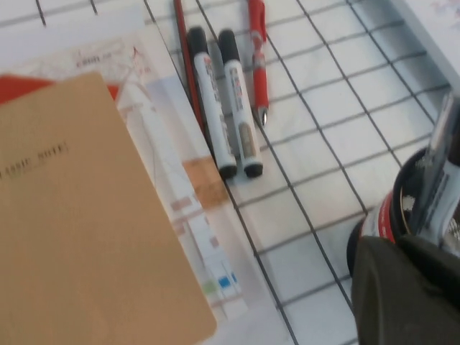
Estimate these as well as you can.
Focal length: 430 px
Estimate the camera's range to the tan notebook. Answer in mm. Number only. 278
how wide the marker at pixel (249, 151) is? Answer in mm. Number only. 15
